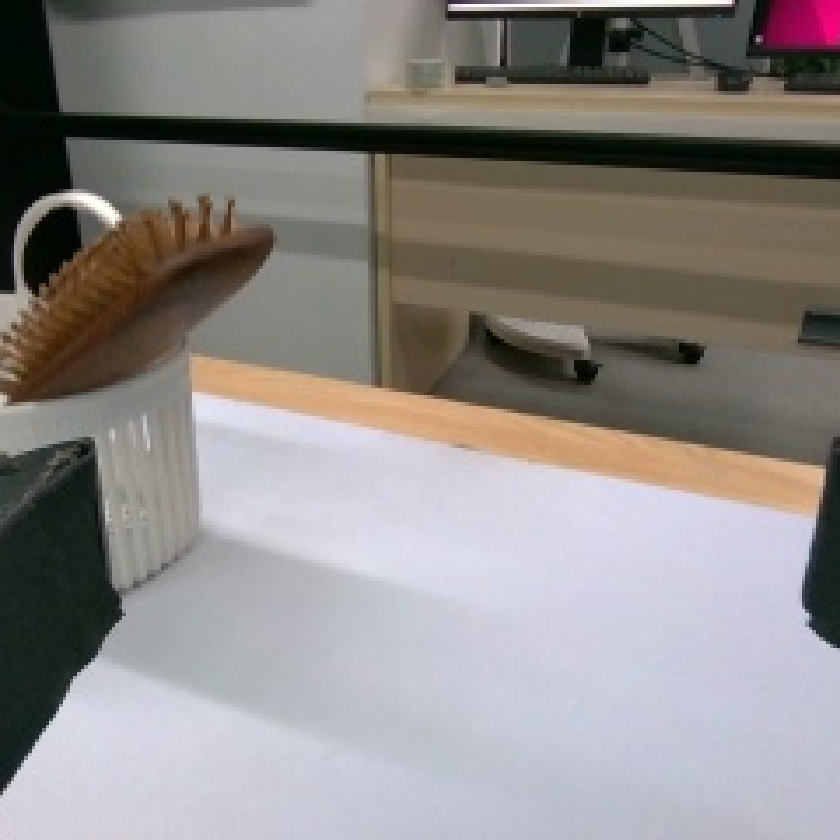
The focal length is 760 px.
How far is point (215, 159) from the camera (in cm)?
159.0
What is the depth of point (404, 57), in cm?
154.0
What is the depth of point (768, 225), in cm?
126.1
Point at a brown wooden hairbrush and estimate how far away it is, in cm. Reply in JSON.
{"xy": [120, 306], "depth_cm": 25.3}
